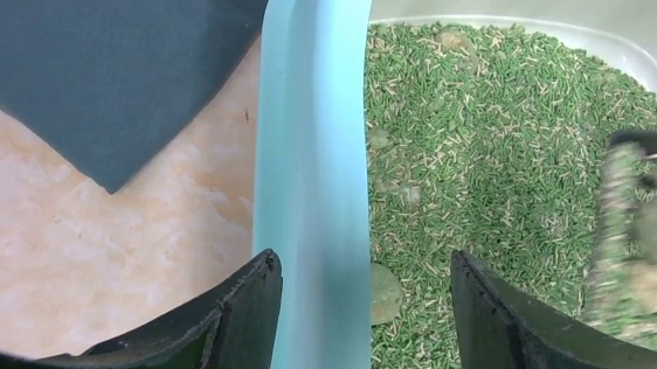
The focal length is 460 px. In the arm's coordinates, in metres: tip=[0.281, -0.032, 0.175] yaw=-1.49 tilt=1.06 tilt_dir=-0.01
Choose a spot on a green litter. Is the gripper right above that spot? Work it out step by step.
Green litter: pixel (491, 122)
Going straight down, the gripper lands at: (366, 262)
Gap right in the image ~ 0.111 m
Gap up in the image ~ 0.108 m
Image right, in the arm's axes = (cos(yaw), sin(yaw)) = (cos(-1.49), sin(-1.49)) = (0.081, -0.997)
Image up, in the arm's axes = (-sin(yaw), cos(yaw)) = (0.997, 0.081)
Move = gap right * image right + gap up * image up = 0.111 * (0.081, -0.997) + 0.108 * (0.997, 0.081) = (0.117, -0.102) m
New position = tip + move = (0.281, -0.032) + (0.117, -0.102) = (0.398, -0.134) m
Length of the move = sqrt(0.117**2 + (-0.102)**2) = 0.155 m
Lined up (within 0.02 m)? 0.155 >= 0.02, so no
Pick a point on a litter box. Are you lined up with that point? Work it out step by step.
Litter box: pixel (650, 11)
Going straight down, the gripper lands at: (366, 262)
Gap right in the image ~ 0.217 m
Gap up in the image ~ 0.183 m
Image right, in the arm's axes = (cos(yaw), sin(yaw)) = (cos(-1.49), sin(-1.49)) = (0.081, -0.997)
Image up, in the arm's axes = (-sin(yaw), cos(yaw)) = (0.997, 0.081)
Move = gap right * image right + gap up * image up = 0.217 * (0.081, -0.997) + 0.183 * (0.997, 0.081) = (0.200, -0.202) m
New position = tip + move = (0.281, -0.032) + (0.200, -0.202) = (0.481, -0.234) m
Length of the move = sqrt(0.200**2 + (-0.202)**2) = 0.284 m
Lined up (within 0.02 m)? 0.284 >= 0.02, so no
